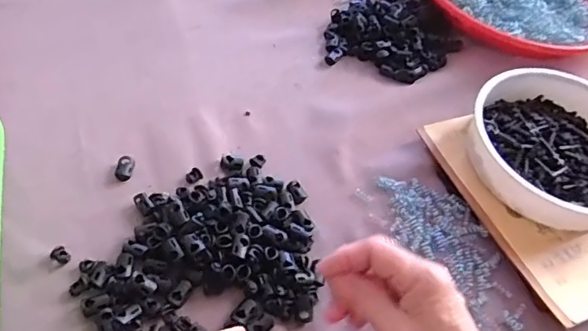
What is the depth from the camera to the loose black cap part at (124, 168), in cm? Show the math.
Edges: (129, 155), (120, 181)
True size parallel to the image plane ≈ 2.3 cm
Size in the image = √((129 − 120)² + (181 − 155)²) = 28 px
Focal length ≈ 500 px
Depth = focal length × true size / size in the image = 500 × 2.3 / 28 = 41.1 cm
